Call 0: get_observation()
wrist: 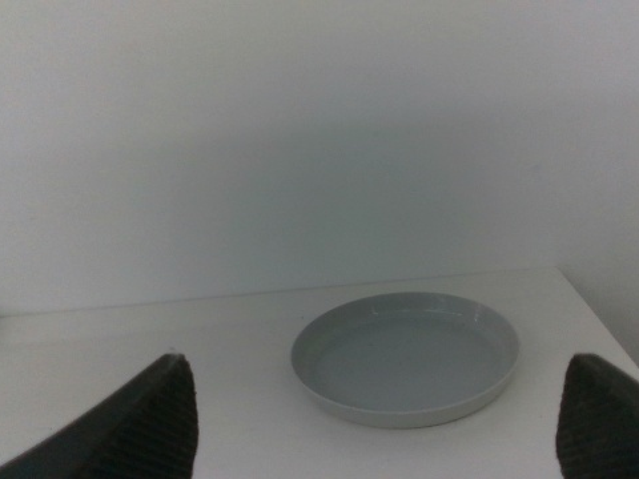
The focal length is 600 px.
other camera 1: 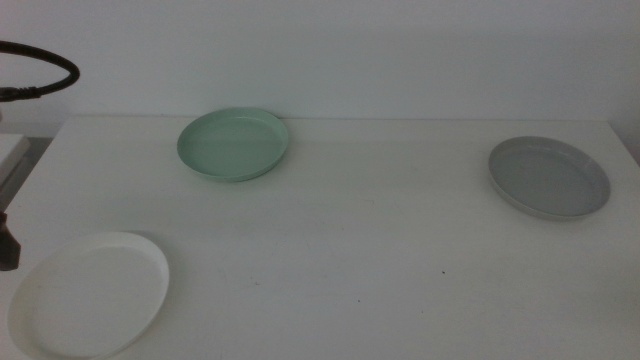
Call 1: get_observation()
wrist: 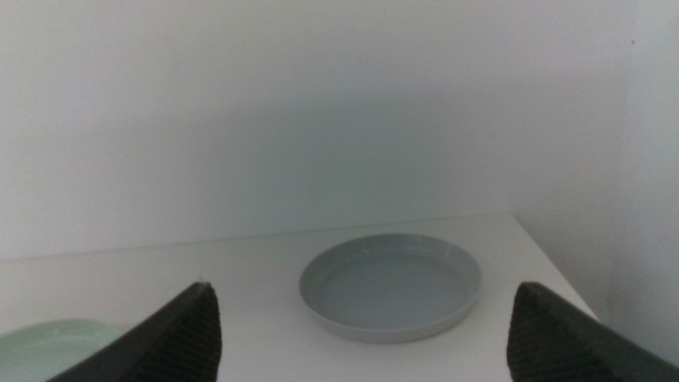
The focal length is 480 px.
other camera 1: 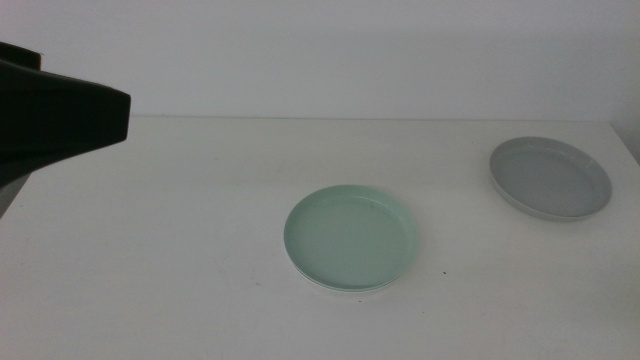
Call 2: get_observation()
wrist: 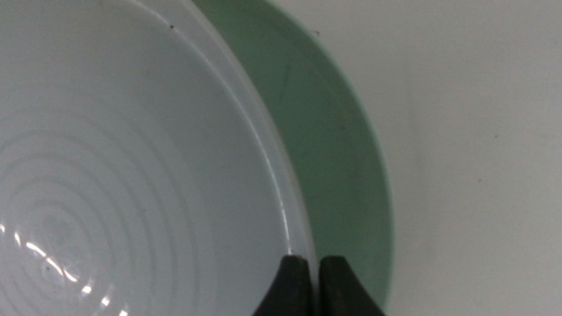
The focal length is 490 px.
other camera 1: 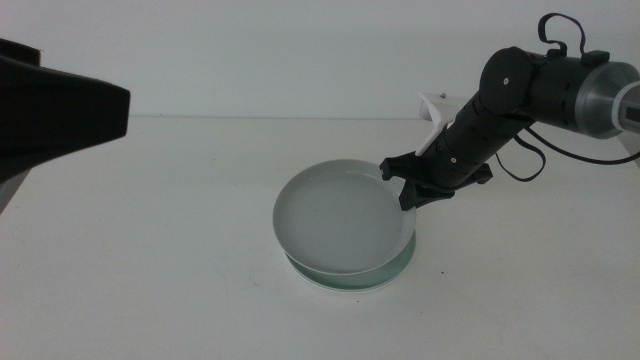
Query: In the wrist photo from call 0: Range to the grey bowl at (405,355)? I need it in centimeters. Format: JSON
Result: {"result_cm": 50.8}
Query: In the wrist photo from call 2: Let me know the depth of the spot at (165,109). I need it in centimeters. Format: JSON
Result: {"result_cm": 13.1}
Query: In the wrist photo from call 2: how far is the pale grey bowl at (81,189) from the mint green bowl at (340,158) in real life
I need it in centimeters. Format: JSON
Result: {"result_cm": 8.5}
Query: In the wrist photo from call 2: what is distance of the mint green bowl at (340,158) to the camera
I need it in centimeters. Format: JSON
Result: {"result_cm": 17.2}
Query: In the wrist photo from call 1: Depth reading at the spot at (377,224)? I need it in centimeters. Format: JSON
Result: {"result_cm": 65.7}
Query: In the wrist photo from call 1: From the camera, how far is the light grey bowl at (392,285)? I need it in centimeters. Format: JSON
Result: {"result_cm": 50.7}
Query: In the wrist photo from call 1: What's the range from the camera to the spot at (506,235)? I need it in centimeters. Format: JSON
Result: {"result_cm": 59.6}
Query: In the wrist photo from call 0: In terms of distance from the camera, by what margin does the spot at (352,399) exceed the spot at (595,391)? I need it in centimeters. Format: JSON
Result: {"result_cm": 35.8}
